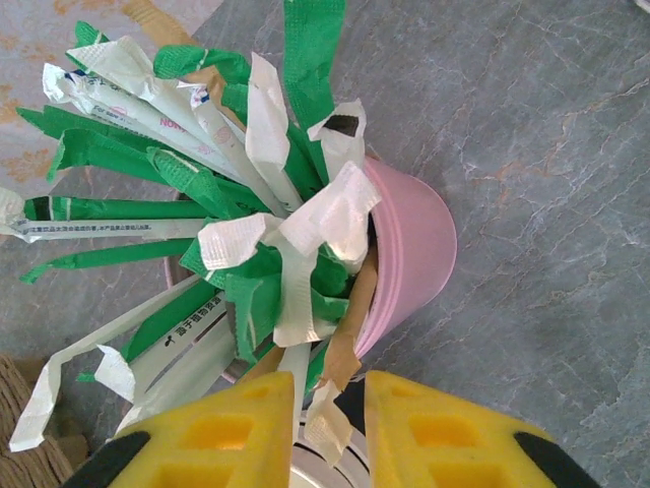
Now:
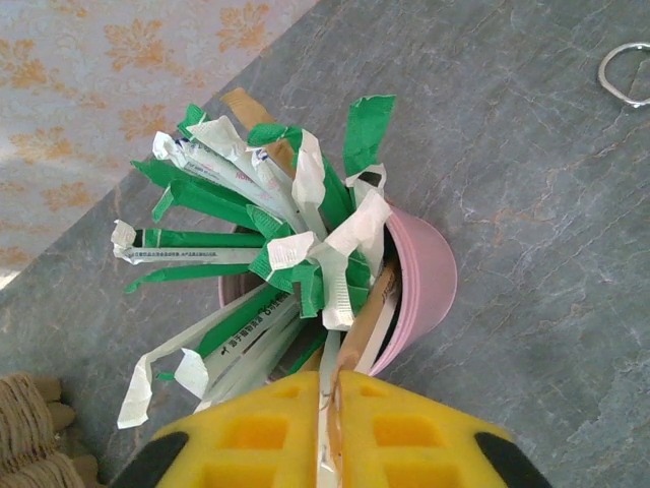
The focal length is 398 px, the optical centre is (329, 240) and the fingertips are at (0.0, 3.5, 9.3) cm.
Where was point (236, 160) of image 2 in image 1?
[153, 99]
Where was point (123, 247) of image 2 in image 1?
[4, 220]
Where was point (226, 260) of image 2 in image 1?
[165, 234]
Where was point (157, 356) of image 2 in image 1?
[73, 354]
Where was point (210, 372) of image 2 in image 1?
[141, 371]
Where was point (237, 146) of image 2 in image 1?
[152, 80]
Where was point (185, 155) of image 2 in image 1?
[85, 94]
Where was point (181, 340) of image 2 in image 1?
[104, 333]
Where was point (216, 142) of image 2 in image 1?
[120, 74]
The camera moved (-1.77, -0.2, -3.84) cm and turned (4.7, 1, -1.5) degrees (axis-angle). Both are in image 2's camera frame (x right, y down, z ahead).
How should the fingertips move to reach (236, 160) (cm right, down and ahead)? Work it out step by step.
Same point in image 1: (153, 99)
Lens distortion: small
With the camera's turn undone = (153, 99) rotated by (-4.7, -1, 1.5) degrees = (153, 129)
Parallax in x = 153 - 236 = -83 px
Pixels from centre = 153 - 329 = -176 px
Depth = (focal length * move right - pixels from centre * move ahead) / parallax = (398 * (-1.77) - (-176) * (-3.84)) / (-83) = (-704.46 - 675.84) / (-83) = -1380.3 / (-83) = 16.6 cm
Right of the camera = (x - centre x) * depth / focal length = (236 - 329) * 16.6 / 398 = -3.9 cm
Down from the camera = (y - centre y) * depth / focal length = (160 - 240) * 16.6 / 398 = -3.3 cm
From the fingertips = (right, down, depth) - fingertips = (-3.9, -3.3, 16.6) - (0.0, 3.5, 9.3) = (-3.9, -6.8, 7.3) cm
Between the fingers? no
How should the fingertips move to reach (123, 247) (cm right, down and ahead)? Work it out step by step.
Same point in image 1: (4, 220)
Lens distortion: small
With the camera's turn undone = (4, 220) rotated by (-4.7, -1, 1.5) degrees = (-7, 244)
Parallax in x = -7 - 123 = -130 px
Pixels from centre = -7 - 329 = -336 px
Depth = (focal length * move right - pixels from centre * move ahead) / parallax = (398 * (-1.77) - (-336) * (-3.84)) / (-130) = (-704.46 - 1290.24) / (-130) = -1994.7 / (-130) = 15.3 cm
Right of the camera = (x - centre x) * depth / focal length = (123 - 329) * 15.3 / 398 = -7.9 cm
Down from the camera = (y - centre y) * depth / focal length = (247 - 240) * 15.3 / 398 = 0.3 cm
From the fingertips = (right, down, depth) - fingertips = (-7.9, 0.3, 15.3) - (0.0, 3.5, 9.3) = (-7.9, -3.2, 6.0) cm
Between the fingers? no
